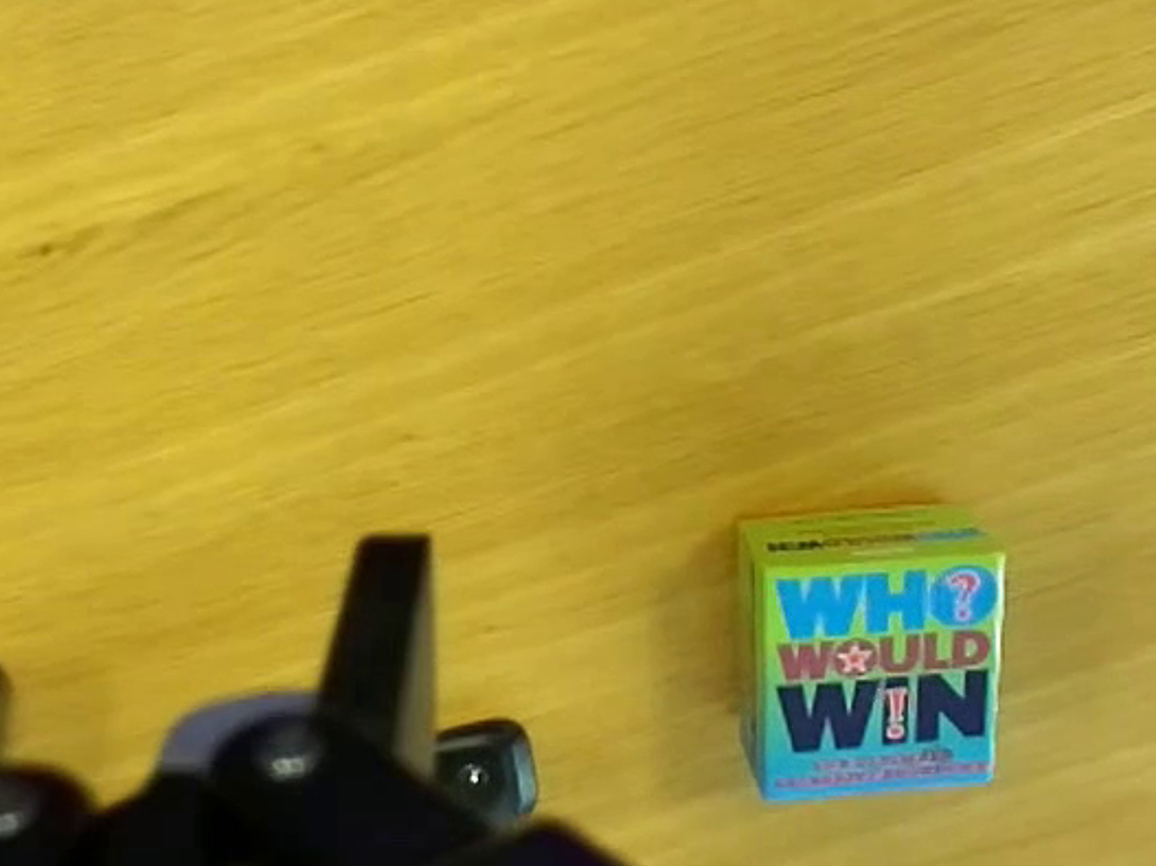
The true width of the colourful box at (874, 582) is 0.093 m.
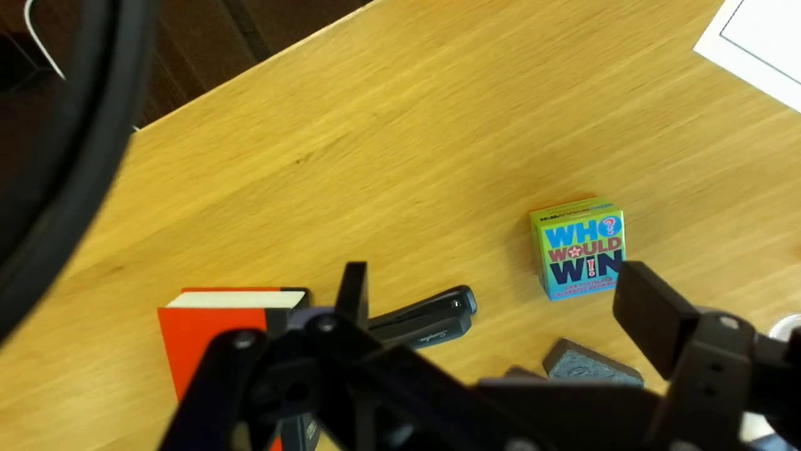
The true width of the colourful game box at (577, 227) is 0.093 m.
